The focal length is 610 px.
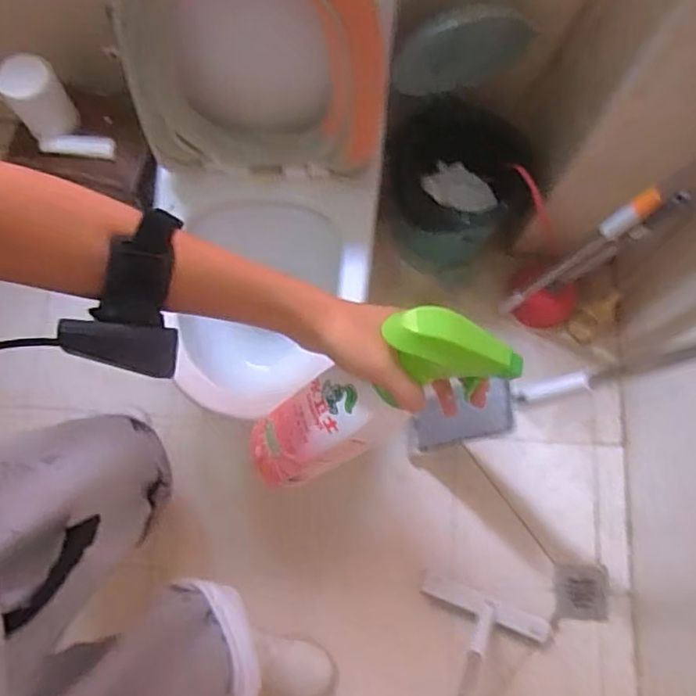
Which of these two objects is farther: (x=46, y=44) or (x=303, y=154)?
(x=46, y=44)

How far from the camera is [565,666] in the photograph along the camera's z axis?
1.219 metres

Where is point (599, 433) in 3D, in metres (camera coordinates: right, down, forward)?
(0.540, 0.184, 1.321)

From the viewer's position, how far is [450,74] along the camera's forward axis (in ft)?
3.608

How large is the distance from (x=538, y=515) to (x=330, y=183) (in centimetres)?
82.8

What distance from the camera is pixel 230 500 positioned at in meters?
1.292

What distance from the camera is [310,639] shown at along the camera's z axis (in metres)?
1.192

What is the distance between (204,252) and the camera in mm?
384

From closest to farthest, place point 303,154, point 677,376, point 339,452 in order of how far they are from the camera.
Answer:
1. point 339,452
2. point 303,154
3. point 677,376

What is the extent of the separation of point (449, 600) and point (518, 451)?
1.127 ft

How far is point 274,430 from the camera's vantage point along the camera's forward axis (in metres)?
0.498

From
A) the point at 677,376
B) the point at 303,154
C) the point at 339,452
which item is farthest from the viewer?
the point at 677,376

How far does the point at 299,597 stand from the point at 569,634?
1.792 ft

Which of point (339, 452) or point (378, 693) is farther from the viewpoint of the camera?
point (378, 693)

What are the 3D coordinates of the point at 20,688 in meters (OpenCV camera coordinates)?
(-0.219, 0.228, 0.412)

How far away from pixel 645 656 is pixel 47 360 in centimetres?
137.3

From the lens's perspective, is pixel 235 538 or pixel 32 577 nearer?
pixel 32 577

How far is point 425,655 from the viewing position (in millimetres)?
1175

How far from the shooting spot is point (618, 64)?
42.08 inches

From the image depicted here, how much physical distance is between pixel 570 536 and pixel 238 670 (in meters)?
0.775

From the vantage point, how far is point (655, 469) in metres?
1.210

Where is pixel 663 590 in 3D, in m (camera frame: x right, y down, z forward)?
(0.606, 0.465, 1.182)

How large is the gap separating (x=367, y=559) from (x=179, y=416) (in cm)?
50.5
